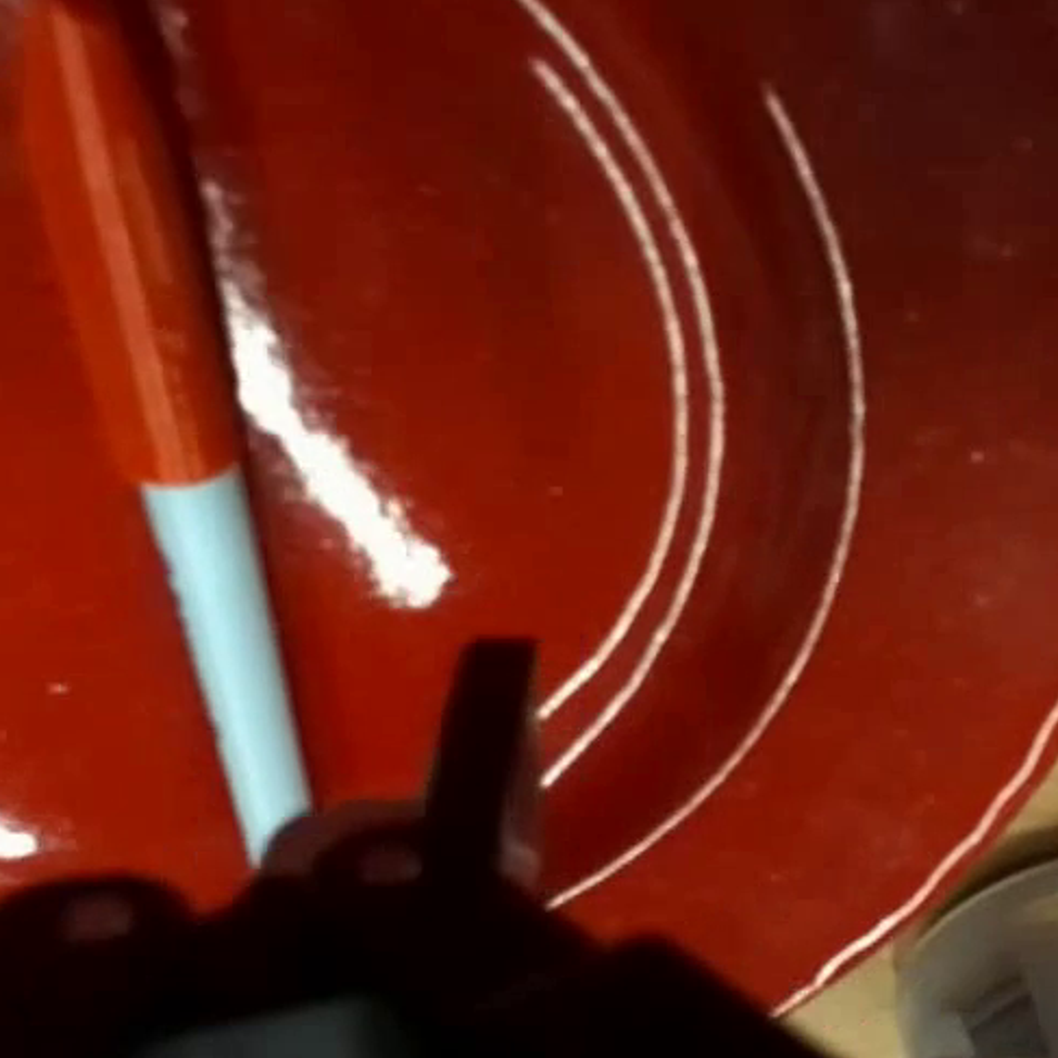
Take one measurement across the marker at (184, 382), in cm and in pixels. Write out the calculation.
Actual size ≈ 1.4 cm
Opposite edges: (94, 406), (235, 370)
Size in pixels = sqrt((235 - 94)^2 + (406 - 370)^2) = 146 px
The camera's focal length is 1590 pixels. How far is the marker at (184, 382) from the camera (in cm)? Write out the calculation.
Depth = focal length * actual size / size in pixels = 1590 * 1.4 / 146 = 15.2 cm
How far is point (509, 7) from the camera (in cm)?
14.6
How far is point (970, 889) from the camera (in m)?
0.258
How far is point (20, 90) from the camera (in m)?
0.142
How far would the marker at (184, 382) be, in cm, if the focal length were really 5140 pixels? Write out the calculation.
Depth = focal length * actual size / size in pixels = 5140 * 1.4 / 146 = 49.3 cm
